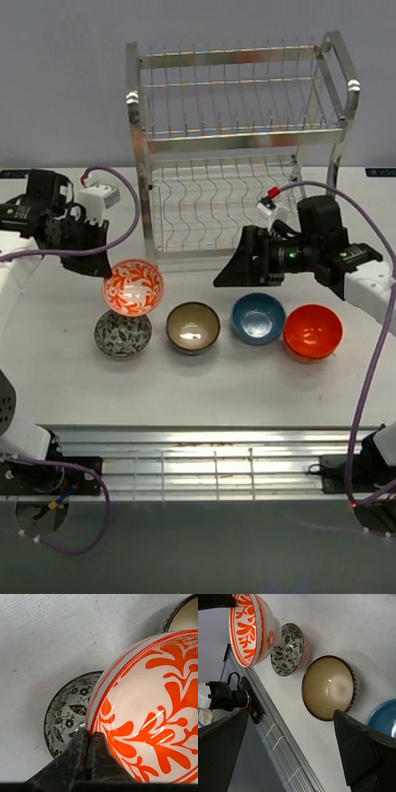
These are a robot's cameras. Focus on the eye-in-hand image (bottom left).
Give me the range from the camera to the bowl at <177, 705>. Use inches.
approx. 7.9 in

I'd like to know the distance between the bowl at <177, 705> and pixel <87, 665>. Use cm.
approx. 14.7 cm

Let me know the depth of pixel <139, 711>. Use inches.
approx. 7.9 in

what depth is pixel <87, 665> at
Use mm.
approx. 324 mm

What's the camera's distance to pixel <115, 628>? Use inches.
approx. 12.7 in

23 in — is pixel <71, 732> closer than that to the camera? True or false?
true

